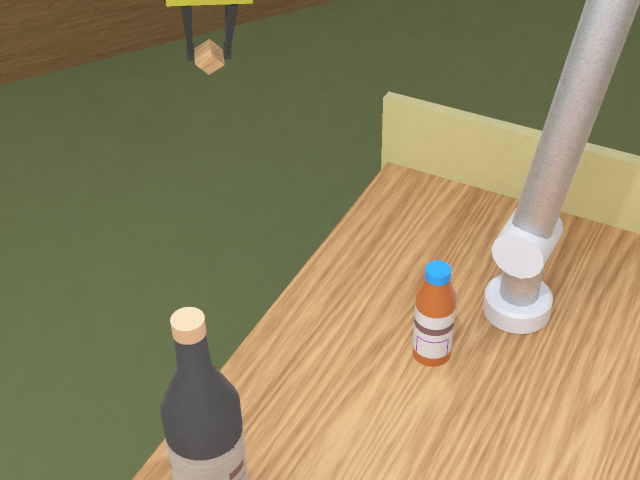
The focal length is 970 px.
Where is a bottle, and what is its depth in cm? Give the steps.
Location: (201, 409)
Opposite edges: (162, 399), (237, 391)
Size in the image = √((237 − 162)² + (399 − 391)²) = 75 px
True size ≈ 7.1 cm
Depth = focal length × true size ÷ size in the image = 970 × 7.1 ÷ 75 = 91.8 cm
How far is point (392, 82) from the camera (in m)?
3.221
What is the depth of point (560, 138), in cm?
105.2
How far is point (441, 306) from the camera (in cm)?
113.5
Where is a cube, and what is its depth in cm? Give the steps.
Location: (209, 57)
Opposite edges: (196, 65), (221, 49)
Size in the image = √((221 − 196)² + (65 − 49)²) = 30 px
True size ≈ 4.0 cm
Depth = focal length × true size ÷ size in the image = 970 × 4.0 ÷ 30 = 129.3 cm
